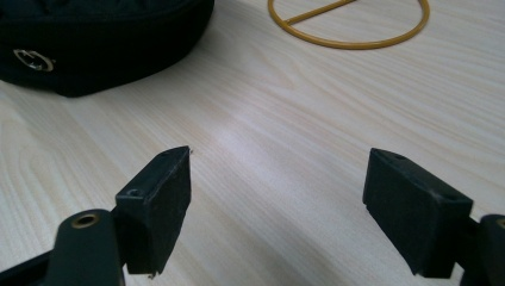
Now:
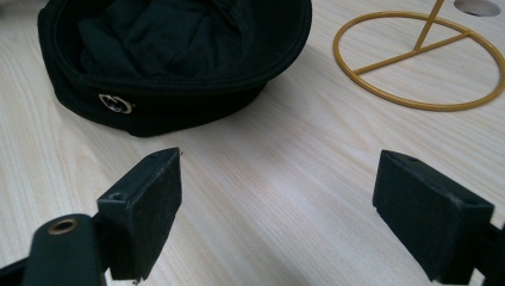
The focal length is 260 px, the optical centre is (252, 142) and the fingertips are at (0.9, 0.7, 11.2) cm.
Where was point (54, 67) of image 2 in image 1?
out of view
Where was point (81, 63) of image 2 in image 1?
out of view
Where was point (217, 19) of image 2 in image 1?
out of view
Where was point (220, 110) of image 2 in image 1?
[152, 65]
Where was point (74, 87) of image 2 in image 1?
out of view
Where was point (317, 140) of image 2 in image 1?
[246, 84]
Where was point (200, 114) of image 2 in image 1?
[131, 71]
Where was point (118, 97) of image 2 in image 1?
[35, 51]
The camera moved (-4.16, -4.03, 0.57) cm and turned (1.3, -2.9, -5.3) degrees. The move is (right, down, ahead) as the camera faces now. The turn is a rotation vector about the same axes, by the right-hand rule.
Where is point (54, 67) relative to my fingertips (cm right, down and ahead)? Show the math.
Same point in image 1: out of view, so can't triangulate
Depth ~ 21.9 cm
Right of the camera ~ -16.9 cm
Down from the camera ~ -6.4 cm
From the fingertips = (right, down, depth) - fingertips = (-16.9, -6.4, 21.9) - (0.9, 0.7, 11.2) = (-17.8, -7.1, 10.7) cm
Between the fingers? no
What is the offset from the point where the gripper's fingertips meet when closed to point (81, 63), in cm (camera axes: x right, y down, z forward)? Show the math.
Same point in image 1: out of view, so can't triangulate
Depth ~ 22.0 cm
Right of the camera ~ -14.6 cm
Down from the camera ~ -6.8 cm
From the fingertips = (right, down, depth) - fingertips = (-14.6, -6.8, 22.0) - (0.9, 0.7, 11.2) = (-15.5, -7.5, 10.8) cm
Between the fingers? no
